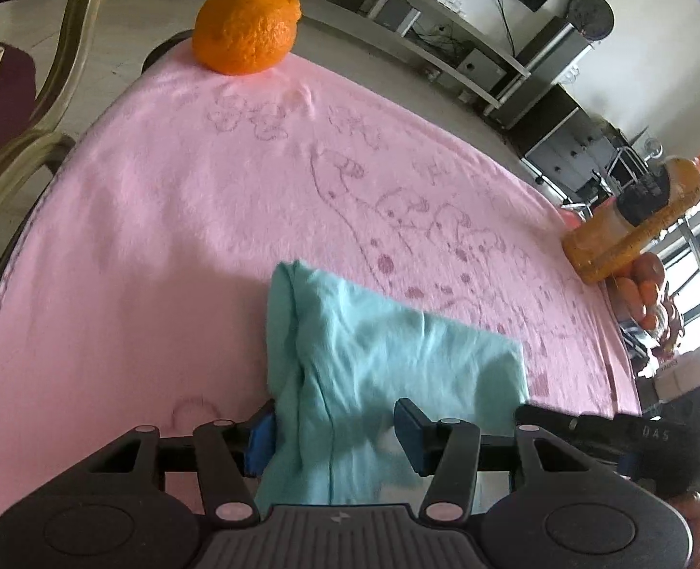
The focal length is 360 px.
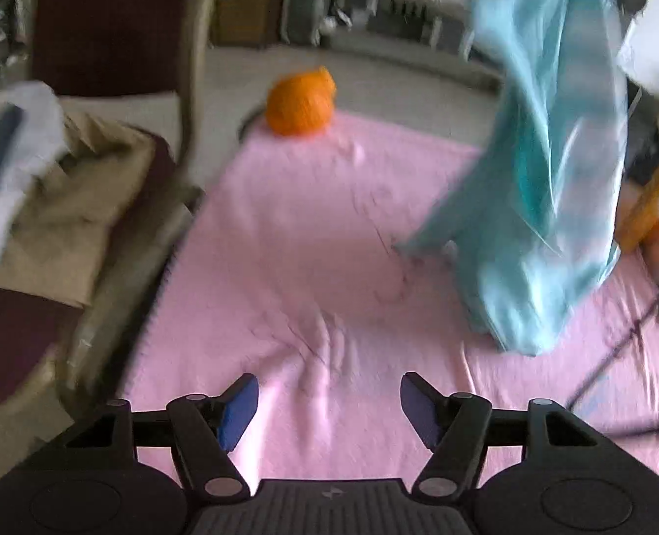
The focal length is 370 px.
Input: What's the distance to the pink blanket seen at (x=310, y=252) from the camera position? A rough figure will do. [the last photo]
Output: 37 centimetres, roughly.
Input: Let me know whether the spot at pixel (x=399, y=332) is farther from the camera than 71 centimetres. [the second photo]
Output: no
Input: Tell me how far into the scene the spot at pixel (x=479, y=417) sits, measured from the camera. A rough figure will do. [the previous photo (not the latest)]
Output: The camera is 20 centimetres from the spot at pixel (x=479, y=417).
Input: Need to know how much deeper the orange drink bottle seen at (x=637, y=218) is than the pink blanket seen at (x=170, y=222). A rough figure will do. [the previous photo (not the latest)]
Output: By about 21 centimetres.
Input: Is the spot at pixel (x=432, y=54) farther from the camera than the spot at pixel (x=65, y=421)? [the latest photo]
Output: yes
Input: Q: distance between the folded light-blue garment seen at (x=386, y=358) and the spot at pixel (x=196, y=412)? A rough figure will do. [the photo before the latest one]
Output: Straight line: 9 centimetres.
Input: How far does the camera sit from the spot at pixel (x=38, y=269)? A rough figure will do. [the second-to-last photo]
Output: Its depth is about 13 centimetres.
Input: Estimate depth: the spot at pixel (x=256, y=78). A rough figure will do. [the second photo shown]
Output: 162 centimetres, roughly.
